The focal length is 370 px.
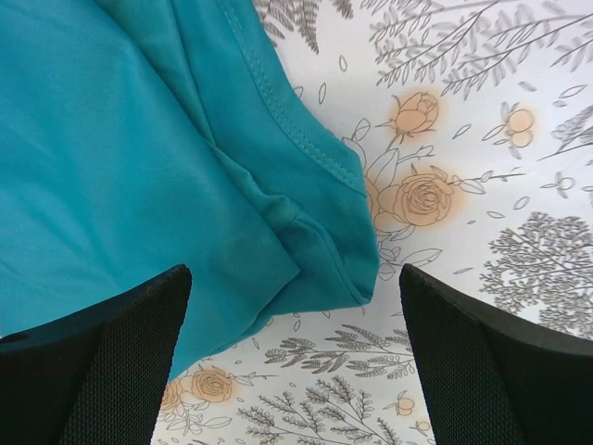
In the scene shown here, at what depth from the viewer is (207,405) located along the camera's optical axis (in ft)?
0.776

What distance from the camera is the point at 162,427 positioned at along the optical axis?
0.249m

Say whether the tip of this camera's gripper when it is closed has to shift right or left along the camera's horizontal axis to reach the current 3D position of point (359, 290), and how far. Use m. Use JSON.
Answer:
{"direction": "right", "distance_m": 0.031}

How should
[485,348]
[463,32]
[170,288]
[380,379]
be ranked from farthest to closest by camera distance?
1. [380,379]
2. [463,32]
3. [170,288]
4. [485,348]

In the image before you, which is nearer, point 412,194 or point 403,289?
point 403,289

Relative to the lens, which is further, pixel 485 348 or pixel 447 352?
pixel 447 352

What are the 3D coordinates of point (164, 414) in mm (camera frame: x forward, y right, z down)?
(244, -90, 128)

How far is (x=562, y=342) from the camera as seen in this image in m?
0.072

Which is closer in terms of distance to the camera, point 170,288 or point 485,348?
point 485,348

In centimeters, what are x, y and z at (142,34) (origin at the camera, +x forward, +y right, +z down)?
(15.7, -6.7, -8.3)

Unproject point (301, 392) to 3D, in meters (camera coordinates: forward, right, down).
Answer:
(0.223, 0.003, 0.102)

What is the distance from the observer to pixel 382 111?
0.163m

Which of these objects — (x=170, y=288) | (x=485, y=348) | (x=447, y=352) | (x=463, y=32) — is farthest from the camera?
(x=463, y=32)

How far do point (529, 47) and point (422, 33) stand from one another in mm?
44

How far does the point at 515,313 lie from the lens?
187 millimetres

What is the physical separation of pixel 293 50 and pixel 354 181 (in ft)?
0.208

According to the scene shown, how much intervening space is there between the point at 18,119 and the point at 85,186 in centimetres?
4.1

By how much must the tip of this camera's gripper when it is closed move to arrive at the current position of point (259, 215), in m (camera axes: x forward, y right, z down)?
(0.024, -0.016, -0.024)

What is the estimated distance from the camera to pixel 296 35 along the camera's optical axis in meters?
0.157

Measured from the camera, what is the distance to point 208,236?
17.0 centimetres

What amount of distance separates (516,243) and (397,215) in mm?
59

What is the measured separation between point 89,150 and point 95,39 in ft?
0.153

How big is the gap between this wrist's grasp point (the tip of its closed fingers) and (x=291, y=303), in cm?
3.8

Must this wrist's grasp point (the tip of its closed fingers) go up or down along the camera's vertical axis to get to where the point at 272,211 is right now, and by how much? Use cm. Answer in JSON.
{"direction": "up", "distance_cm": 2.6}

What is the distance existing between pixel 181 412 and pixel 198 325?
0.317ft

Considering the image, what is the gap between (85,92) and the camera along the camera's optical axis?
0.153 m

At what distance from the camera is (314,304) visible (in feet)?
0.589
